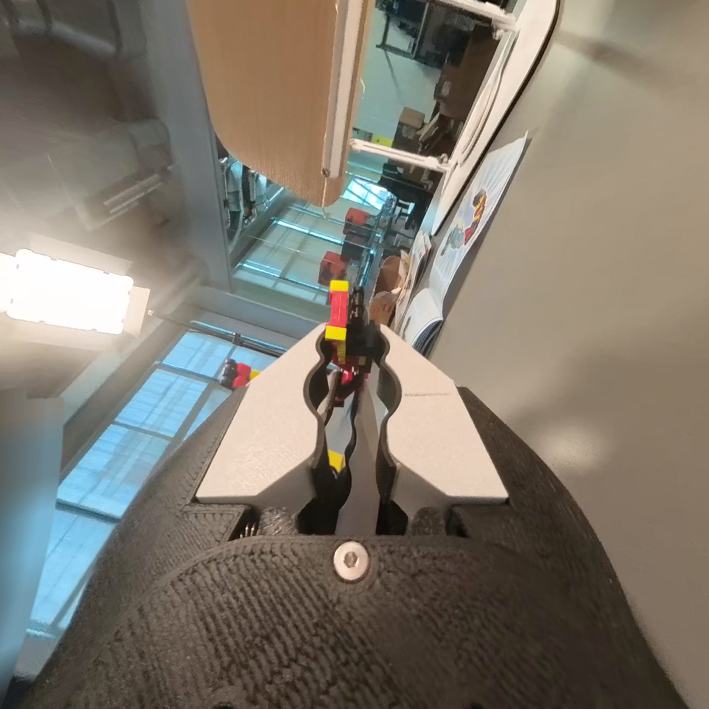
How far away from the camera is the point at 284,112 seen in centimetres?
38.3

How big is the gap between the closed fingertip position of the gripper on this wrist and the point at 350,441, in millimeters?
70

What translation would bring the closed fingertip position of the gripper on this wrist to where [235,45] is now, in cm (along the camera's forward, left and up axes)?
(20.3, 14.2, 35.5)

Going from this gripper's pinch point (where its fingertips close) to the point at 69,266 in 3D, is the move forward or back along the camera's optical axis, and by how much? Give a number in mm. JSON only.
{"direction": "forward", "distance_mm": 758}

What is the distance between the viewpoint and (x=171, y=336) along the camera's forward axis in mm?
3695

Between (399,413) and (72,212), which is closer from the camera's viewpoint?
(399,413)

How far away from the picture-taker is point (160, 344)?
3539 mm

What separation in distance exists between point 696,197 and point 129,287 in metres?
1.29

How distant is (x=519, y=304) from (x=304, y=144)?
39.4 cm

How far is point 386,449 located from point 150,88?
139.93 inches

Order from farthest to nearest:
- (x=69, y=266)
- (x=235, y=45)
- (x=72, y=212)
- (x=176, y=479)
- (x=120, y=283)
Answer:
(x=72, y=212)
(x=120, y=283)
(x=69, y=266)
(x=235, y=45)
(x=176, y=479)

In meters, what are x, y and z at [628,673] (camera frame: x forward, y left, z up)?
(0.041, -0.038, -0.044)

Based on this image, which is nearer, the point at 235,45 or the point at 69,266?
the point at 235,45

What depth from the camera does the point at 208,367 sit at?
361.9 cm

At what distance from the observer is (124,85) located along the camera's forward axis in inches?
94.05

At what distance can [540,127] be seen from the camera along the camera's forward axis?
184 millimetres

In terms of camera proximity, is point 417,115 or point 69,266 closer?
point 69,266

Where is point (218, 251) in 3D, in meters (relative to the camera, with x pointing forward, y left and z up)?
(3.457, 1.581, 1.195)

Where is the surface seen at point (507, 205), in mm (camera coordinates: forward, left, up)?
(194, -100, 98)

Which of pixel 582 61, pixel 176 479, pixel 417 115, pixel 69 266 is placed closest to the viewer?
pixel 176 479

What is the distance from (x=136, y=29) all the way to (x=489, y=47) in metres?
2.42

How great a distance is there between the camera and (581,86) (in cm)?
15.0

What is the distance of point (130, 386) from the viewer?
3.24 meters

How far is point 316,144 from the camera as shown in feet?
1.29

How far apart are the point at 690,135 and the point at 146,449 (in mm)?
3694

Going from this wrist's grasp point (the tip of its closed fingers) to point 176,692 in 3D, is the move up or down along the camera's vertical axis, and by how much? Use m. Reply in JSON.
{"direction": "down", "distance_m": 0.057}

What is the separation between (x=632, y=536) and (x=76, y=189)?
292.8 cm
